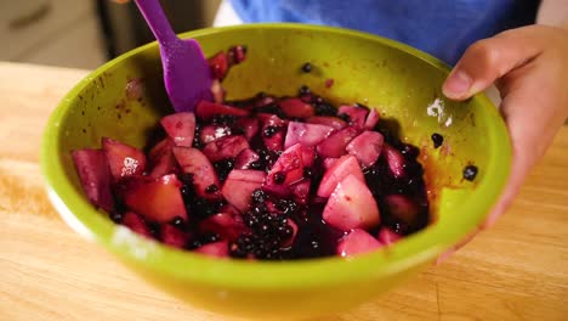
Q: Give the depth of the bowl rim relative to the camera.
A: That's 39.9 centimeters.
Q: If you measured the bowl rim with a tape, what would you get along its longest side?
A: That's around 23.6 centimeters.
